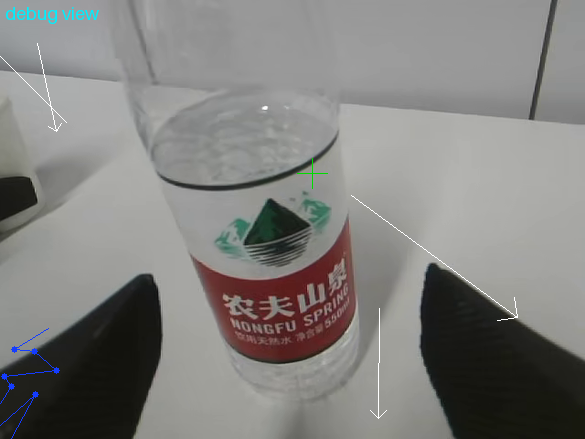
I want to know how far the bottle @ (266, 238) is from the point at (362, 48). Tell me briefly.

~0.32 metres

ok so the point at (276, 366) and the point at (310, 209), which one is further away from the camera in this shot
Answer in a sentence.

The point at (276, 366) is farther.

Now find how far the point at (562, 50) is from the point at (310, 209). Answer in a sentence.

It comes to 0.30 metres.

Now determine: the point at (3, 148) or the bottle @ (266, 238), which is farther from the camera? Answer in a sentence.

I'd go with the point at (3, 148).

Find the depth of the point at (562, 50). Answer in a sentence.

I'd say 0.34 metres.

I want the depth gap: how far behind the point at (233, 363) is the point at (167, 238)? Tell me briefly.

Roughly 0.11 metres farther from the camera.

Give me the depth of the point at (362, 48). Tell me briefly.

Maybe 0.41 metres.

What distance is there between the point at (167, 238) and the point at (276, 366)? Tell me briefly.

Best guess: 0.16 metres.

